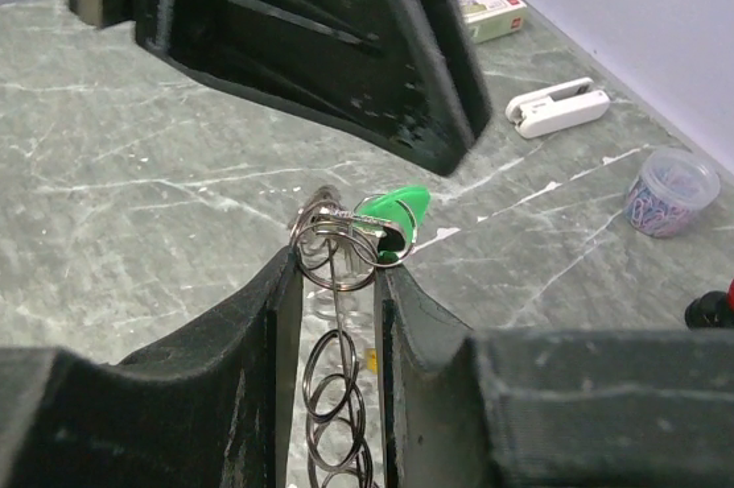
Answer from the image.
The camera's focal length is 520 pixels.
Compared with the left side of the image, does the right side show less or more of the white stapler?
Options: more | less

more

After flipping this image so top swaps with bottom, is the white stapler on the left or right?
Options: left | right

right

